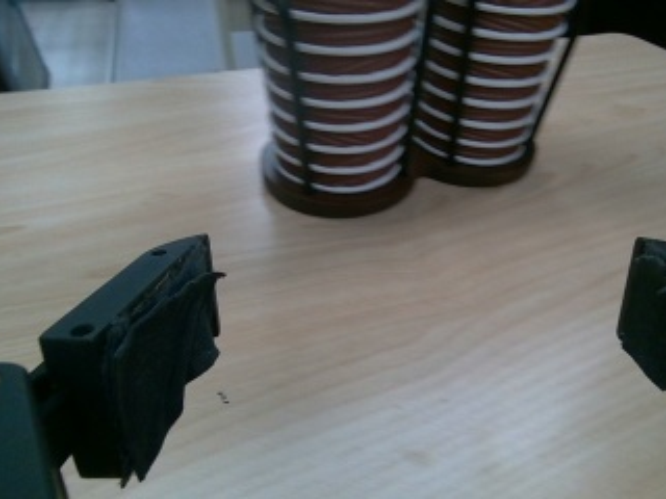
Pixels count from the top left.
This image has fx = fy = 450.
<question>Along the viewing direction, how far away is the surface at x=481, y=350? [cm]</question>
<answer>It's roughly 21.0 cm from the lens.</answer>
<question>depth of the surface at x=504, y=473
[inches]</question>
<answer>Estimated at 6.6 in.</answer>
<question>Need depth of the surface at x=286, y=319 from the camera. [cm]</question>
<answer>Roughly 22.6 cm.</answer>
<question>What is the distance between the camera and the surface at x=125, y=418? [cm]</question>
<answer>About 6.7 cm.</answer>
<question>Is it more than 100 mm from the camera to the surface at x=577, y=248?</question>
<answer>yes</answer>
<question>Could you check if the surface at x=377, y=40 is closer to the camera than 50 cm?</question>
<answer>yes</answer>
